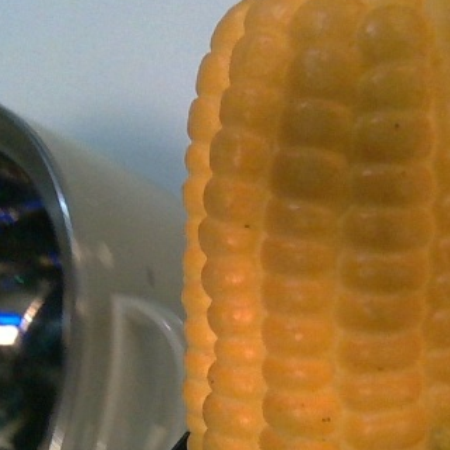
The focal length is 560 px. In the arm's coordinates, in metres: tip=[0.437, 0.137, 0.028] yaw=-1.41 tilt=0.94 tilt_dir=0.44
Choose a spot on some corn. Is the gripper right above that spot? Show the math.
Corn: at (386, 301)
Spot straight below the gripper: (345, 406)
Gap right in the image ~ 0.017 m
Gap up in the image ~ 0.004 m
Image right, in the arm's axes = (cos(yaw), sin(yaw)) = (cos(-1.41), sin(-1.41)) = (0.160, -0.987)
Image up, in the arm's axes = (-sin(yaw), cos(yaw)) = (0.987, 0.160)
Move = gap right * image right + gap up * image up = 0.017 * (0.160, -0.987) + 0.004 * (0.987, 0.160) = (0.007, -0.016) m
Target = tip + move = (0.437, 0.137) + (0.007, -0.016) = (0.444, 0.121) m
Length of the move = sqrt(0.007**2 + (-0.016)**2) = 0.017 m
Lined up (within 0.02 m)? 0.017 < 0.02, so yes
